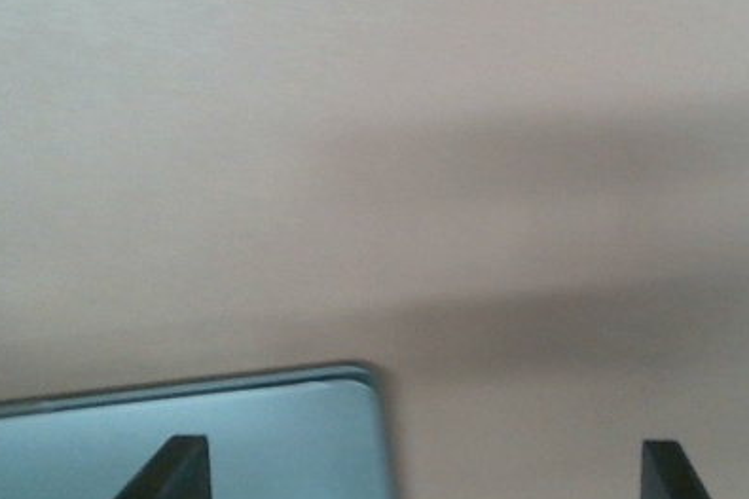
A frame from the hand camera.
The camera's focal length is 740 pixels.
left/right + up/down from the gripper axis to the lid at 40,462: Left by 15.8 cm; down by 5.9 cm.
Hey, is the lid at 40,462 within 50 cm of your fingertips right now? Yes.
